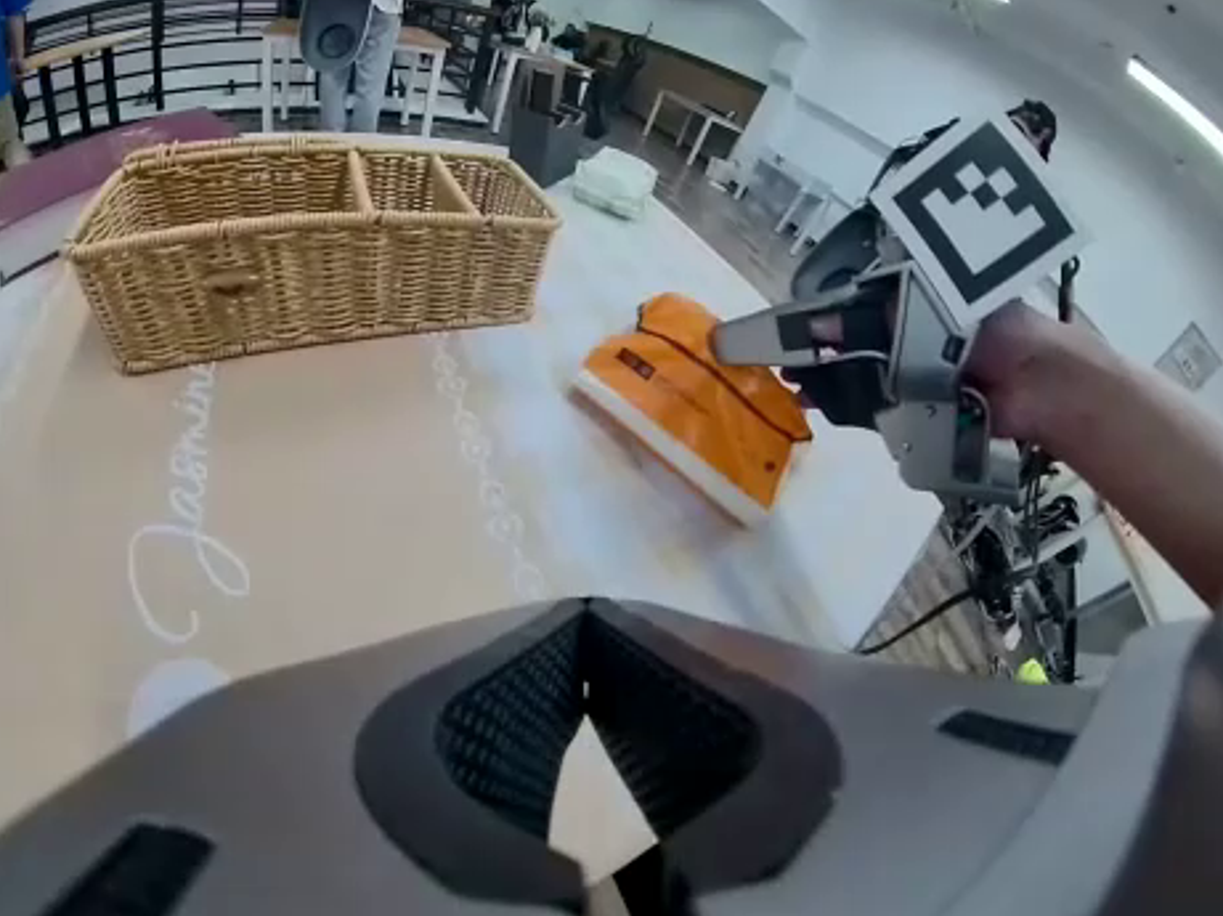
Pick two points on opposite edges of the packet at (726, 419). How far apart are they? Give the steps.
Real size ≈ 13.7 cm
Edges: (621, 335), (787, 468)
Size in the image = √((787 − 621)² + (468 − 335)²) = 213 px
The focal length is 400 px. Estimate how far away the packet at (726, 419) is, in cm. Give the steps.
Distance = focal length × real size / size in the image = 400 × 13.7 / 213 = 25.7 cm
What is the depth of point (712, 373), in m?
0.25
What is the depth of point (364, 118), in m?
1.54
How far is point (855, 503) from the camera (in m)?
0.32
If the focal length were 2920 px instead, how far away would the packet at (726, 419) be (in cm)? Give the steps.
Distance = focal length × real size / size in the image = 2920 × 13.7 / 213 = 187.8 cm
